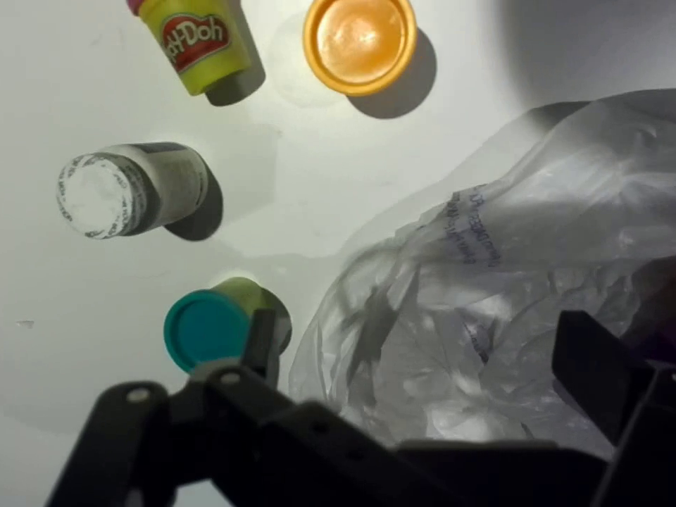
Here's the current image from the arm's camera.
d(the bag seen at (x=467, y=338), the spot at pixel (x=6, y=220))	12.3 inches.
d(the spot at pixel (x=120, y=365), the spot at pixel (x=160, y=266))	3.3 inches.
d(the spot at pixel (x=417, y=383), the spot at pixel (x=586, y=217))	5.0 inches.
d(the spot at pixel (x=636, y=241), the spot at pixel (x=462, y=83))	4.7 inches.
